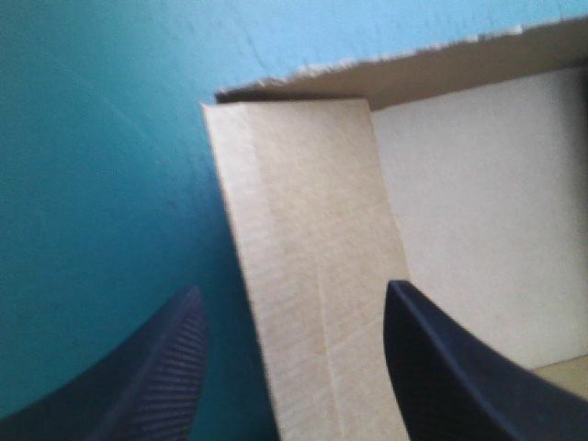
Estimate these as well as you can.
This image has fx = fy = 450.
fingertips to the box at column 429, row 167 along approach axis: 0.169 meters
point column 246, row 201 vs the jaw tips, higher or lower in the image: Higher
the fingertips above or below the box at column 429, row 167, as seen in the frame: Below
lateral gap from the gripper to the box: Right by 0.086 meters
